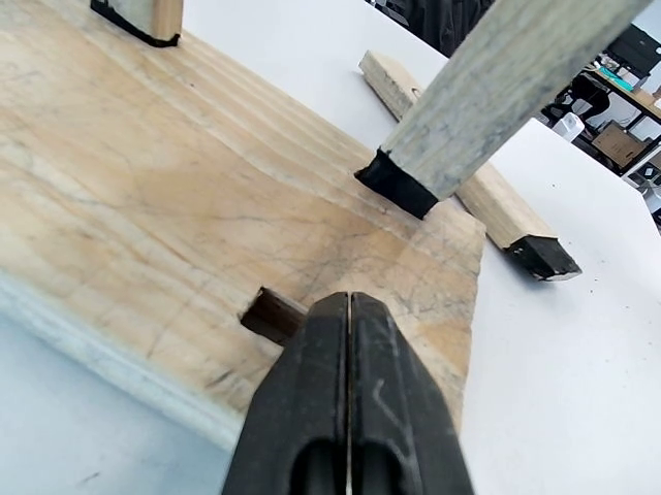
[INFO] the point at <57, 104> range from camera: 10.2 centimeters
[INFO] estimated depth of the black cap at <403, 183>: 14.5 centimeters
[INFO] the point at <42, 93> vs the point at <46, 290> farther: The point at <42, 93>
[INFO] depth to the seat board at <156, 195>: 9.7 centimeters
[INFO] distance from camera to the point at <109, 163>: 9.7 centimeters
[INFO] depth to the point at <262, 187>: 11.8 centimeters
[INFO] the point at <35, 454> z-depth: 6.9 centimeters
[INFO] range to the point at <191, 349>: 7.5 centimeters
